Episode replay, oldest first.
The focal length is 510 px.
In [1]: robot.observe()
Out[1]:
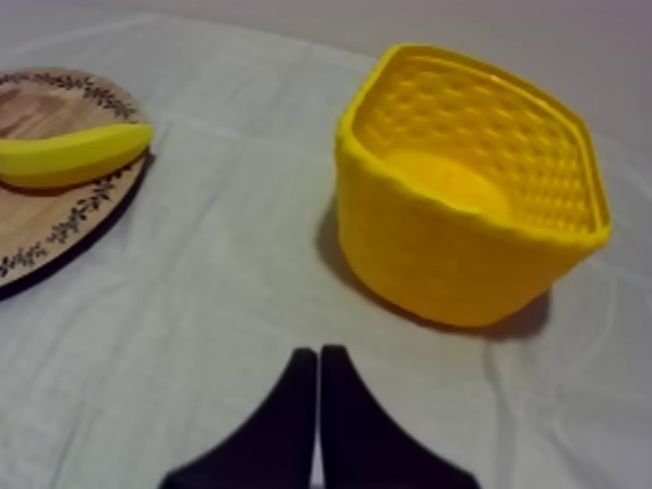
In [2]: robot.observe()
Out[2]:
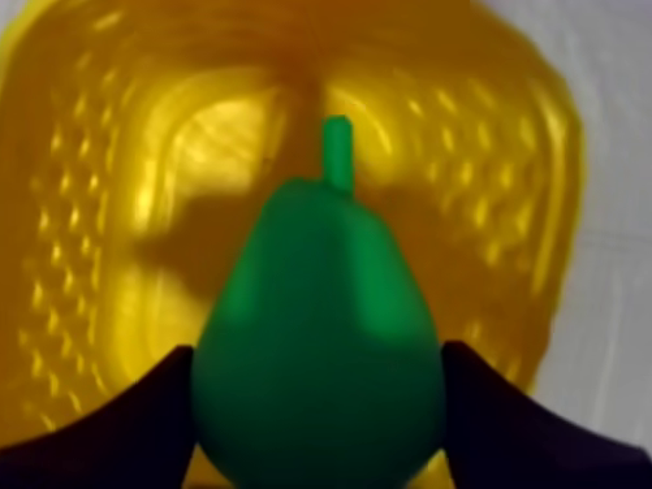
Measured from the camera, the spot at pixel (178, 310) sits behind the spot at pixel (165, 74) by 3.2 cm.
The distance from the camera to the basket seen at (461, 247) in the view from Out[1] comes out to 26.4 cm.
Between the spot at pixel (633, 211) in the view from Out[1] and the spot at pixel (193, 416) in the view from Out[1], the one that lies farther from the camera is the spot at pixel (633, 211) in the view from Out[1].
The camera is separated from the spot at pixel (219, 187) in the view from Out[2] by 21.5 cm.
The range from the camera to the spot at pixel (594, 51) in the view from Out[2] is 23.6 cm.
